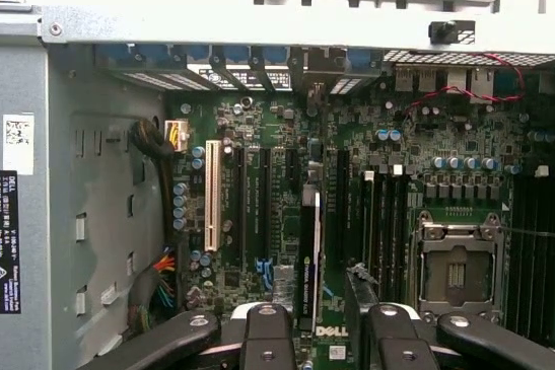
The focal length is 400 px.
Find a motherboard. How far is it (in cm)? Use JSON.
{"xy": [383, 178], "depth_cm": 31.1}
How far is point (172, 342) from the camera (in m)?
0.088
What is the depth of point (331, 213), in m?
0.319
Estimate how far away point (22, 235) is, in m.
0.175
